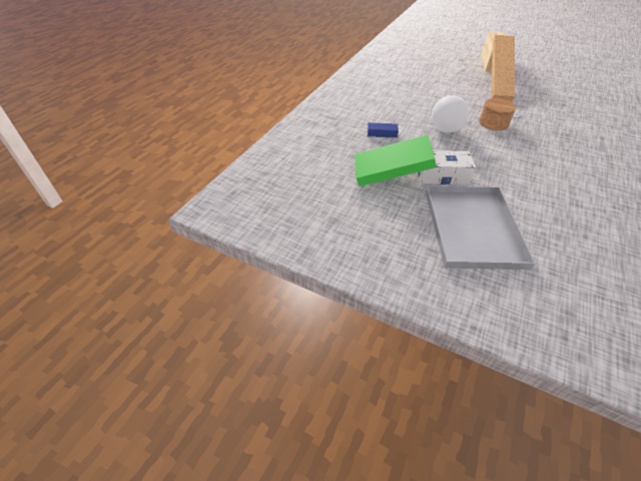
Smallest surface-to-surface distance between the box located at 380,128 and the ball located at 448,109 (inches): 2.6
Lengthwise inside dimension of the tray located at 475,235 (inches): 6.1
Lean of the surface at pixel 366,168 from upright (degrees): 71
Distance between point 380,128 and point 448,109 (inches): 4.9
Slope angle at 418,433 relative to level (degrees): 0
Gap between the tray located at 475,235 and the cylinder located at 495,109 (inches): 7.8
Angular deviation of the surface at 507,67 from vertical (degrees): 69
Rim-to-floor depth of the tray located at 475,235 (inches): 0.5
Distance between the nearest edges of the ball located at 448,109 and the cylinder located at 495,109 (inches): 1.7
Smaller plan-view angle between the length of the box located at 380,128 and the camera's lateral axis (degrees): 5
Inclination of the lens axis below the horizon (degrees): 47
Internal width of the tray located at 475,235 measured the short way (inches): 4.4
